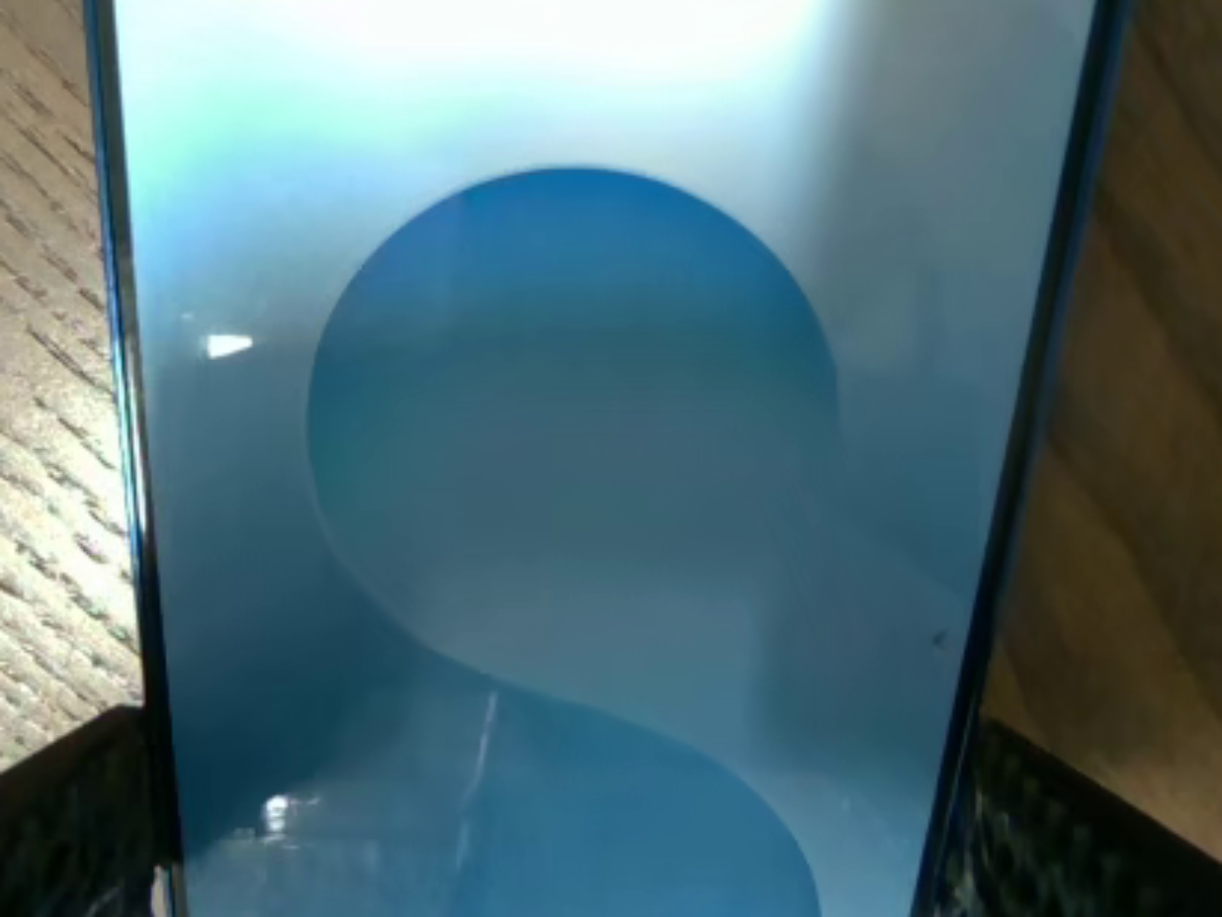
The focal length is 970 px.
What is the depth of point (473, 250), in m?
0.08
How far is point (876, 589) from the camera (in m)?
0.09
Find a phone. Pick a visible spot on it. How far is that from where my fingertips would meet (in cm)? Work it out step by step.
Where the fingertips would meet: pixel (549, 766), depth ≈ 9.5 cm
Phone: pixel (594, 170), depth ≈ 7.5 cm
Ahead = object depth − fingertip depth = 7.5 − 9.5 = -2.0 cm
Right of the fingertips ≈ 0.4 cm
Down from the fingertips ≈ -5.3 cm
Straight-line distance = √(ahead² + right² + down²) = √((-2.0)² + 0.4² + (-5.3)²) = 5.7 cm
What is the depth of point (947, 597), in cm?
8.7
